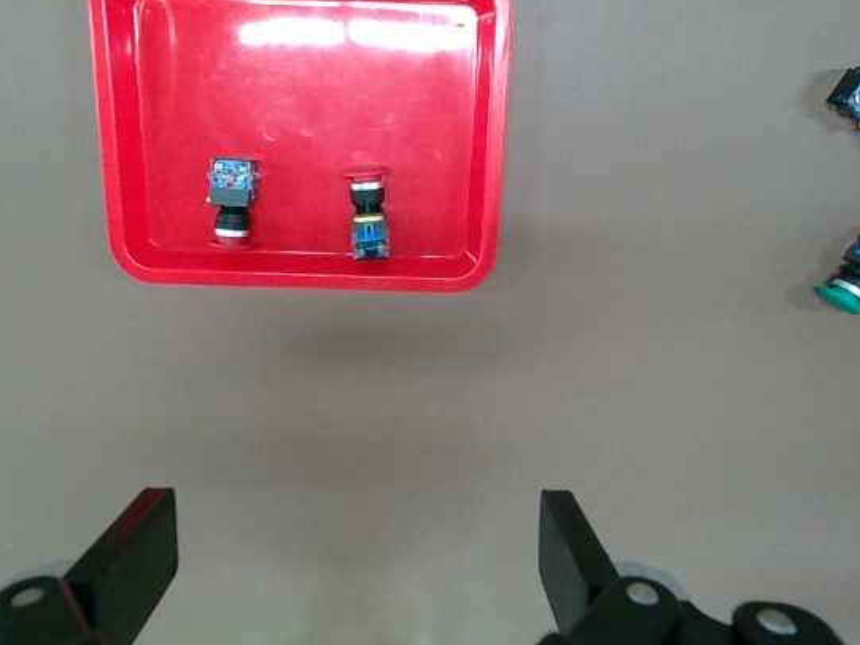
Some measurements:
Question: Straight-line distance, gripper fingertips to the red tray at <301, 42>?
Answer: Roughly 0.434 m

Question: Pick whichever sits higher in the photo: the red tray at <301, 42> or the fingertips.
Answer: The red tray at <301, 42>

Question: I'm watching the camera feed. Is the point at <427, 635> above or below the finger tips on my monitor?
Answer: Below

